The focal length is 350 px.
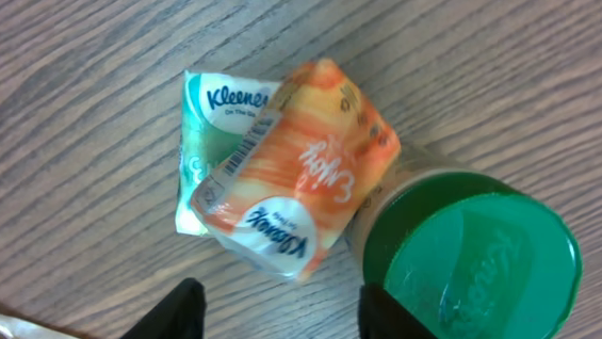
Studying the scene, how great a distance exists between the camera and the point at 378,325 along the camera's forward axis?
0.250 ft

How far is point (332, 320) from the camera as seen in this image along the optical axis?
206mm

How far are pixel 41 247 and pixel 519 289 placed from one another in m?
0.223

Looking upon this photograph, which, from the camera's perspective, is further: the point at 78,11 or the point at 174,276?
the point at 174,276

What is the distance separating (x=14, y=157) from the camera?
6.64 inches

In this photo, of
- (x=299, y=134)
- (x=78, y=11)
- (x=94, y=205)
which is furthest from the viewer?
(x=94, y=205)

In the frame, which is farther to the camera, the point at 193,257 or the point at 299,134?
the point at 193,257

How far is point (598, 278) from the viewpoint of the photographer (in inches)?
8.39

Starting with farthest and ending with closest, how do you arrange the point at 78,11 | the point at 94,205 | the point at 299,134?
1. the point at 94,205
2. the point at 78,11
3. the point at 299,134

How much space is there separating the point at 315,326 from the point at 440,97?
0.148 metres

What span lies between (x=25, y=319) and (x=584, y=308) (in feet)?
1.098

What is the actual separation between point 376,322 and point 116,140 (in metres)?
0.152

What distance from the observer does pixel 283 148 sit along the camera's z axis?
0.112 metres

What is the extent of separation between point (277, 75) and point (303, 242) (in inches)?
3.50

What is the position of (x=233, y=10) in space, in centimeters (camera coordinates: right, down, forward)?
(-3.2, -7.5, 16.1)

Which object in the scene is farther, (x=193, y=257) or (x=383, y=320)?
(x=193, y=257)

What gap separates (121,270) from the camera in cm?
18.8

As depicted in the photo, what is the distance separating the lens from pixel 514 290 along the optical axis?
0.117m

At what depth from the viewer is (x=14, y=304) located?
0.616 feet

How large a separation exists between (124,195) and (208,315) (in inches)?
3.30

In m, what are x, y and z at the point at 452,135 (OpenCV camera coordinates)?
(0.080, -0.018, 0.184)

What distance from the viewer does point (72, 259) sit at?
0.605 ft

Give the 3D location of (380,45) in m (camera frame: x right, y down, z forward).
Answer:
(0.039, -0.061, 0.170)
